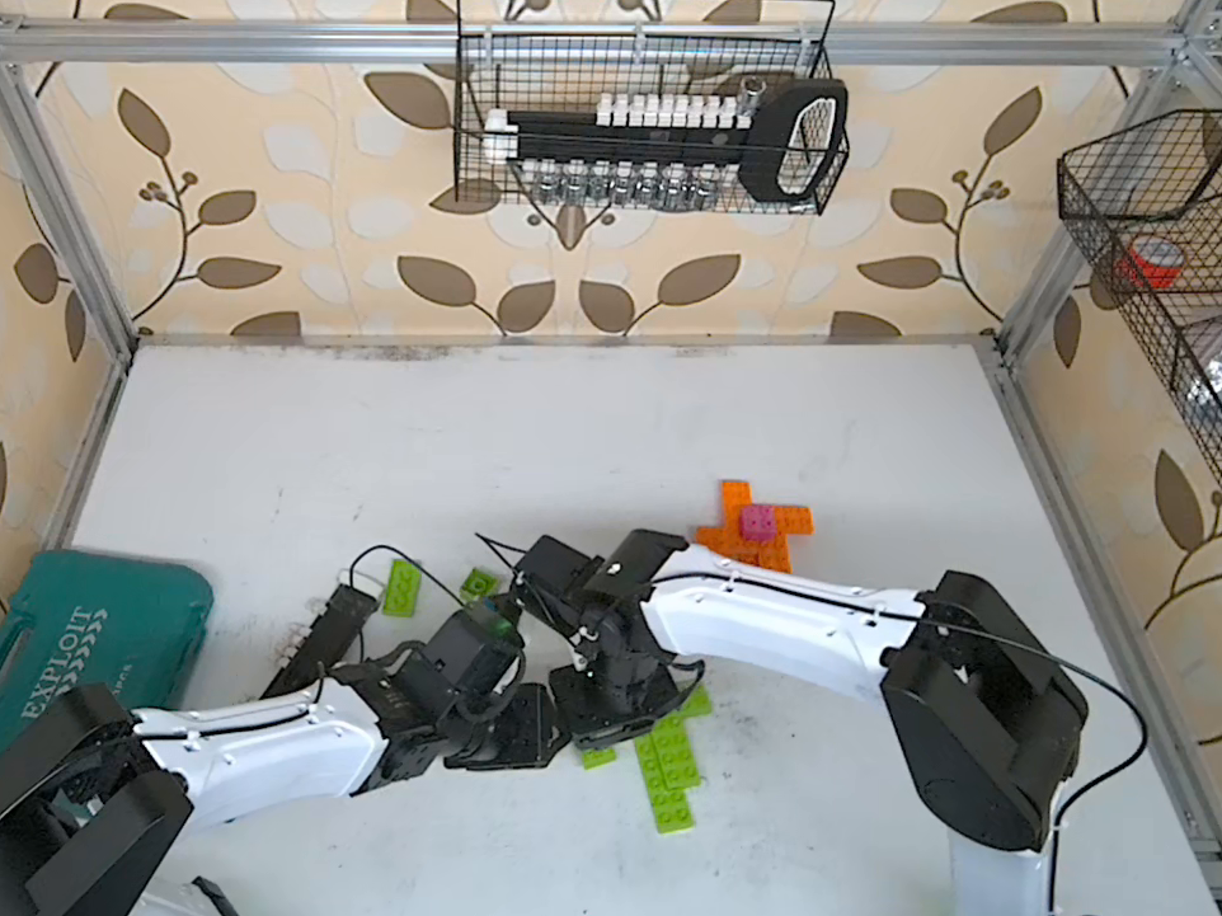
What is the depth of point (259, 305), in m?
1.216
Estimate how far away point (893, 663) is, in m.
0.496
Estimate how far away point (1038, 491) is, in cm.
109.0
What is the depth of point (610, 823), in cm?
85.1
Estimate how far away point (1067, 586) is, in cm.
100.5
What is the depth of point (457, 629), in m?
0.692
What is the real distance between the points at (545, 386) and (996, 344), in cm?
60.6
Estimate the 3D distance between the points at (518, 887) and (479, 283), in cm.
69.9
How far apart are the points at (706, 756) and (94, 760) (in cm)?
57.8
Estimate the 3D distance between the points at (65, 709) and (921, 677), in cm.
44.1
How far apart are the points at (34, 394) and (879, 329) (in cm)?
105.5
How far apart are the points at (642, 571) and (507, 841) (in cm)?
34.4
